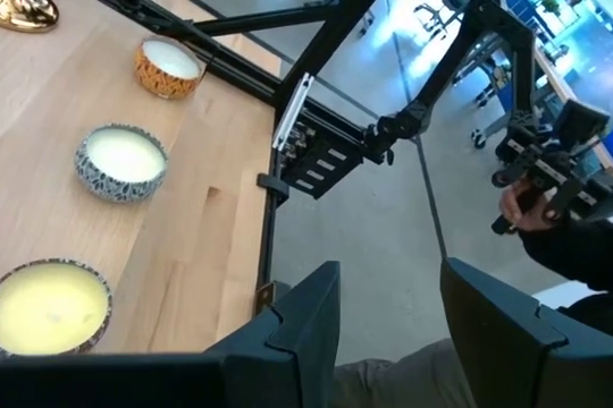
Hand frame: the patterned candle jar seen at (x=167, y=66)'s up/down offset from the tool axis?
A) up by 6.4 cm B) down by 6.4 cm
A
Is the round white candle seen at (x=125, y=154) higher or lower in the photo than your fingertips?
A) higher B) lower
A
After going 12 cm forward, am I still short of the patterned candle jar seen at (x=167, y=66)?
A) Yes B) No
A
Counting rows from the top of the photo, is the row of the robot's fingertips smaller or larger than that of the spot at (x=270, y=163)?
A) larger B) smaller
A
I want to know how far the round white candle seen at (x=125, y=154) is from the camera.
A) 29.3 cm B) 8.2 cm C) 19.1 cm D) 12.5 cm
A
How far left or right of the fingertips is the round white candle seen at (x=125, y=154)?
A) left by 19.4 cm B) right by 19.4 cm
A
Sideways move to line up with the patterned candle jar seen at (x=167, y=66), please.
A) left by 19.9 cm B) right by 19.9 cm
A
